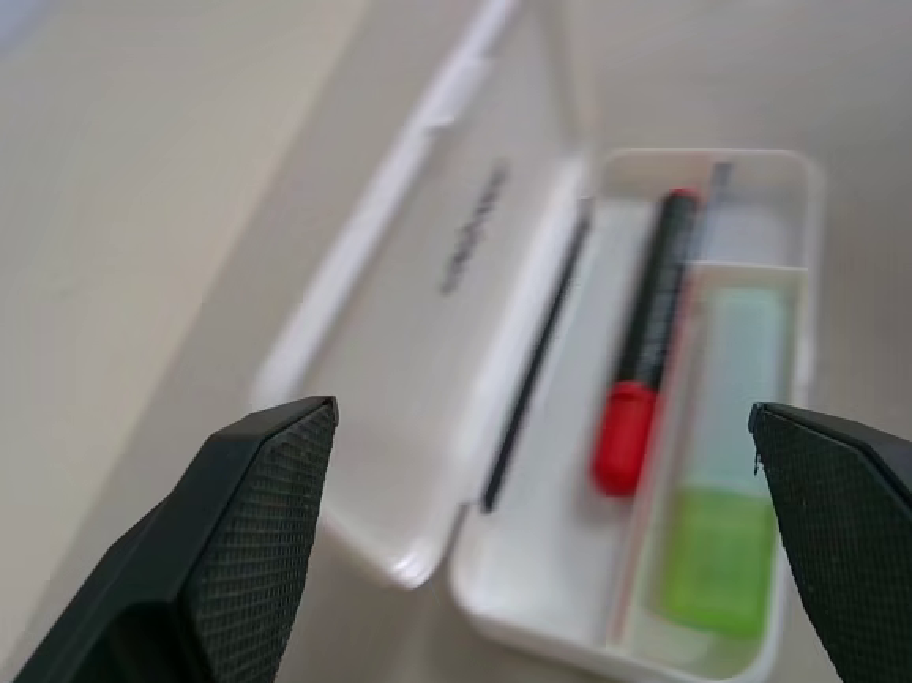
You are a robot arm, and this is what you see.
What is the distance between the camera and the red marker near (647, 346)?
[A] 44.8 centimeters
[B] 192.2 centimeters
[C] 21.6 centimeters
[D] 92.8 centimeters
[C] 21.6 centimeters
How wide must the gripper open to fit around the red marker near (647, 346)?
1.6 centimeters
